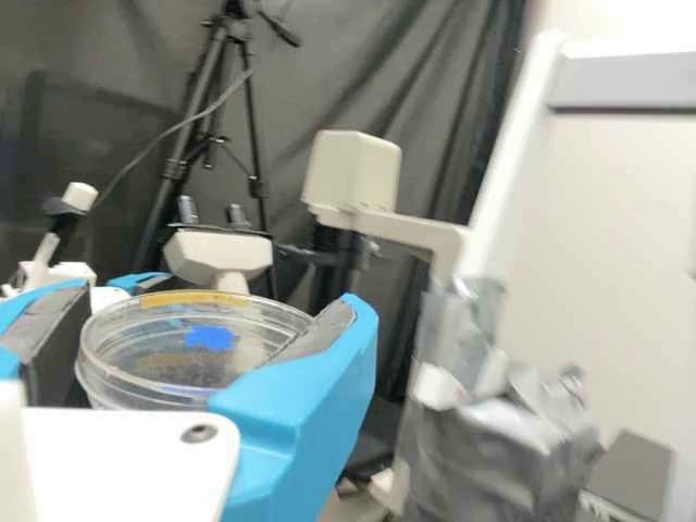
Compared to the microscope at column 353, row 173, how much farther from the lens is the spot at pixel column 395, row 263? Measure in inches. Digits only.
31.2
I need the depth offset of the spot at pixel column 603, row 317 relative to the spot at pixel column 339, row 275, please. Measure in inches. Digits only.
21.8
Checking: how far is the spot at pixel column 604, row 188 from my camera right now? Measure in inches. Digits only.
40.9
How far is the spot at pixel column 557, row 276 from where the picture was taken? Measure in inches. Digits only.
43.2
How far into the scene is the spot at pixel column 621, row 315, counting from the camera? Measure in inches. Digits only.
39.4
Report the depth value at the spot at pixel column 567, row 349. Measure in inches. Digits only.
42.3
How far apart are the microscope at column 353, row 173 and the spot at pixel column 557, row 276 in real space, point to point? Measure in inches. Digits only.
32.6
